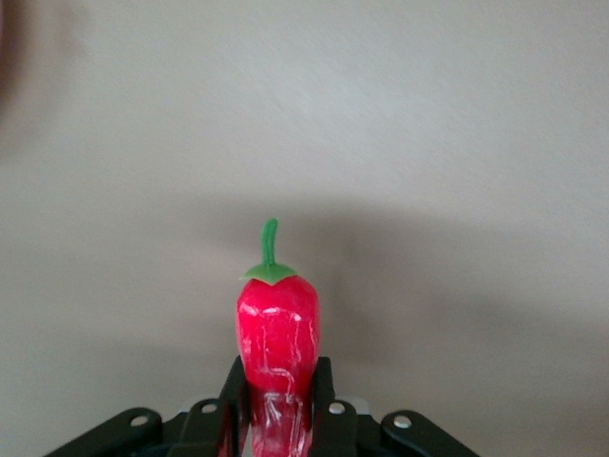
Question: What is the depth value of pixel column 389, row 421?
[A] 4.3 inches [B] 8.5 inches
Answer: [A] 4.3 inches

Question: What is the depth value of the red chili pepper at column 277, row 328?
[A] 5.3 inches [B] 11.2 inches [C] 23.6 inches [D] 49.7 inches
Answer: [A] 5.3 inches

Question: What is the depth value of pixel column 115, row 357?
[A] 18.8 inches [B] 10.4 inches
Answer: [B] 10.4 inches

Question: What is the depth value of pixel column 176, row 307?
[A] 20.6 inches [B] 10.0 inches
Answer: [B] 10.0 inches

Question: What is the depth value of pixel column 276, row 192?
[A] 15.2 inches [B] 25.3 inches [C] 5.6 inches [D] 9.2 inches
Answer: [D] 9.2 inches

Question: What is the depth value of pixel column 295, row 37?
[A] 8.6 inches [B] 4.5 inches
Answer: [A] 8.6 inches

